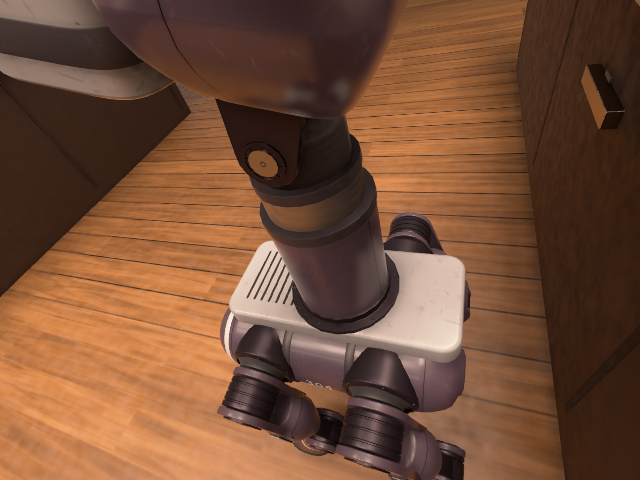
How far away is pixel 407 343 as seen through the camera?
506 mm

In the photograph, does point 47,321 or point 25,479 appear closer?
point 25,479

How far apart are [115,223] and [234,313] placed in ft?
6.004

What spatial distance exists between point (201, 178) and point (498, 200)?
1744 mm

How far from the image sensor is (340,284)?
0.470 meters

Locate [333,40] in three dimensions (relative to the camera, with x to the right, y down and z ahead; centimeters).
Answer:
(0.6, -9.3, 15.3)

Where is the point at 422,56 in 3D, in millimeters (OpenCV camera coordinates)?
(818, -1465, 2629)

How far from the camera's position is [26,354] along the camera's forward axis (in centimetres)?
149.6

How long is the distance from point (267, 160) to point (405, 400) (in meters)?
0.420

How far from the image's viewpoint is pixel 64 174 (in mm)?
2085

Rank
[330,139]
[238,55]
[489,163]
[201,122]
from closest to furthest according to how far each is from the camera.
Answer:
[238,55] → [330,139] → [489,163] → [201,122]

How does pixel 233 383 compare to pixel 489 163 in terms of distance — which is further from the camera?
pixel 489 163

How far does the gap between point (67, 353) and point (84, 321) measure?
156mm

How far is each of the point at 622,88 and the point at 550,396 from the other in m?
0.784

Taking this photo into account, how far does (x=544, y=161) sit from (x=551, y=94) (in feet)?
0.783

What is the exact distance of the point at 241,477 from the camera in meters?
0.965

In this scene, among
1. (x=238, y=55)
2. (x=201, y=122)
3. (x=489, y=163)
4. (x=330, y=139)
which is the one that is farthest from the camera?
(x=201, y=122)

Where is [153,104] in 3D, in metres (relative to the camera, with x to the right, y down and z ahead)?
(-1.337, -1.088, 2.644)

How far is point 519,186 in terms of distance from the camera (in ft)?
4.801

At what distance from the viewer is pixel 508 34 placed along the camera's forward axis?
2522 mm

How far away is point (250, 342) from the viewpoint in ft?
2.000

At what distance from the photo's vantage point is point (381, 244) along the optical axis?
49.4 cm

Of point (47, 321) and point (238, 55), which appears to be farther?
point (47, 321)
